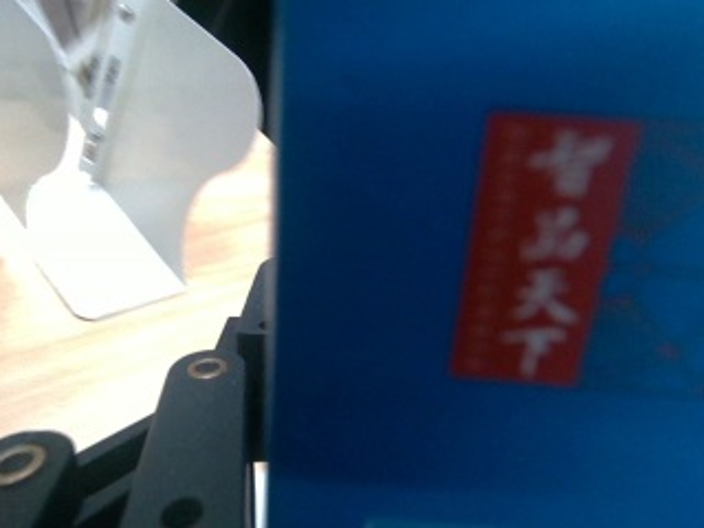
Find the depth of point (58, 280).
Around 31.0 centimetres
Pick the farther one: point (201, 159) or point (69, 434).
Point (201, 159)
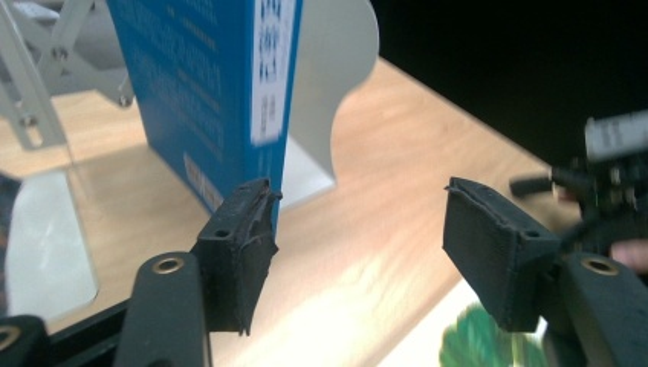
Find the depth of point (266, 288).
Around 25.0 centimetres
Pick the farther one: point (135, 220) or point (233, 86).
Point (135, 220)
